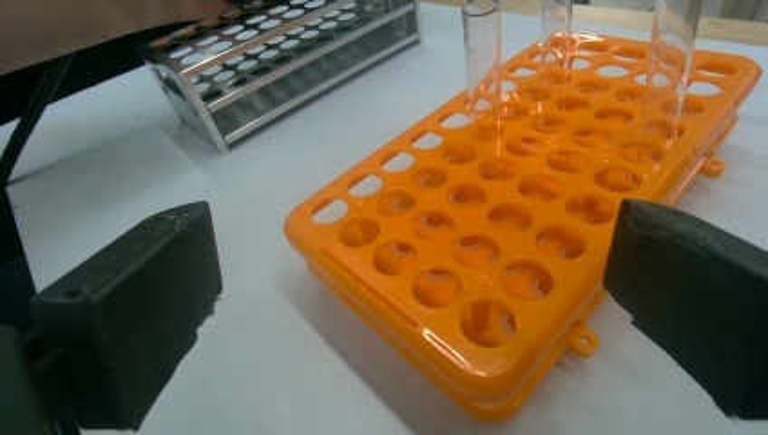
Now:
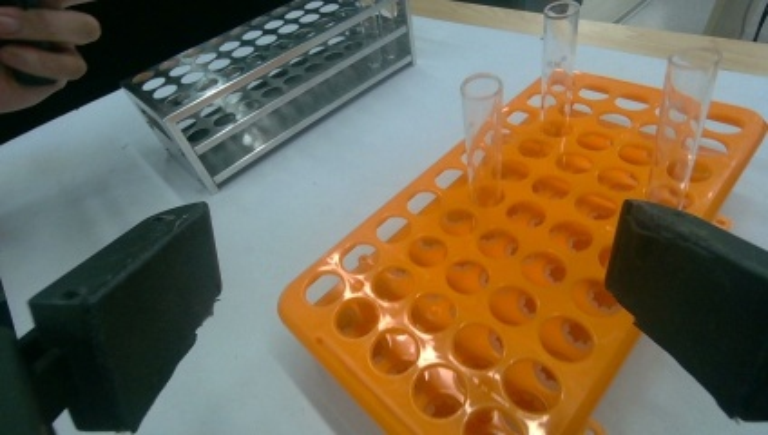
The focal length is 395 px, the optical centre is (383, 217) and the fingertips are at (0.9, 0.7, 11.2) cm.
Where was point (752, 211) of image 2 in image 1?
[748, 159]
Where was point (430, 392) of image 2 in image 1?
[429, 292]
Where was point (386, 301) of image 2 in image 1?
[389, 218]
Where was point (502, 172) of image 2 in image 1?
[503, 113]
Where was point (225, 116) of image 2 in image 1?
[236, 81]
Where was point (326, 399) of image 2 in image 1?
[326, 322]
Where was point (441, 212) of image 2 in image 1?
[443, 146]
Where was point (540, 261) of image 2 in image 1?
[537, 183]
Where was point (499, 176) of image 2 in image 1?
[499, 116]
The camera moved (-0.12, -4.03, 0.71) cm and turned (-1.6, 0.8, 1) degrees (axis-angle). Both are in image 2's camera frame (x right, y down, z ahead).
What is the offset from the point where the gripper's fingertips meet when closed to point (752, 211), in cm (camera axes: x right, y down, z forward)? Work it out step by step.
Same point in image 1: (748, 159)
Lens distortion: small
With the camera's turn undone = (748, 159) rotated by (1.6, -0.8, -1) degrees = (738, 142)
Shift in y = 142 − 211 = -69 px
Pixels from centre = 142 − 217 = -75 px
Depth = (focal length × move down − pixels from centre × move ahead) / shift = (395 × (-4.03) − (-75) × 0.71) / (-69) = (-1591.85 − (-53.25)) / (-69) = -1538.6 / (-69) = 22.3 cm
Right of the camera ≈ 21.1 cm
Down from the camera ≈ -0.3 cm
Offset = (right, down, depth) − fingertips = (21.1, -0.3, 22.3) − (0.9, 0.7, 11.2) = (20.2, -1.0, 11.1) cm
Would the fingertips close on that exact spot? no
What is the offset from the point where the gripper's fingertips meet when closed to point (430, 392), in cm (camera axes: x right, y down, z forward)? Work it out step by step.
Same point in image 1: (429, 292)
Lens distortion: small
With the camera's turn undone = (429, 292) rotated by (1.6, -0.8, -1) degrees = (424, 280)
Shift in y = 280 − 392 = -112 px
Pixels from centre = 280 − 217 = 63 px
Depth = (focal length × move down − pixels from centre × move ahead) / shift = (395 × (-4.03) − 63 × 0.71) / (-112) = (-1591.85 − 44.73) / (-112) = -1636.58 / (-112) = 14.6 cm
Right of the camera = (x − centre x) × depth / focal length = (430 − 383) × 14.6 / 395 = 1.7 cm
Down from the camera = (y − centre y) × depth / focal length = (392 − 217) × 14.6 / 395 = 6.5 cm
Offset = (right, down, depth) − fingertips = (1.7, 6.5, 14.6) − (0.9, 0.7, 11.2) = (0.8, 5.8, 3.4) cm
Would the fingertips close on that exact spot? no
